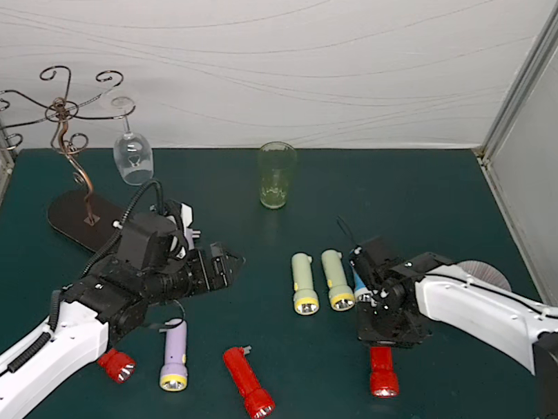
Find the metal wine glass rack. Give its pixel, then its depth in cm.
(61, 112), 85.9 cm
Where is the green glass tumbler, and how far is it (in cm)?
(277, 160), 107.0 cm
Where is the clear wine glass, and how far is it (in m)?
(135, 152), 0.915 m
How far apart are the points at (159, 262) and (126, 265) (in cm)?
4.1
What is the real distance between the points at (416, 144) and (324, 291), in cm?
47.2
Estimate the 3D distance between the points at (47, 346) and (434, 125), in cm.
102.6
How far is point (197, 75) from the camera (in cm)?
111.5
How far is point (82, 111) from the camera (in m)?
0.862
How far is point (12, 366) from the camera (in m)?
0.476
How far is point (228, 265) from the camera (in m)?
0.780
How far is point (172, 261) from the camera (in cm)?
72.6
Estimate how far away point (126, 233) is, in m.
0.627
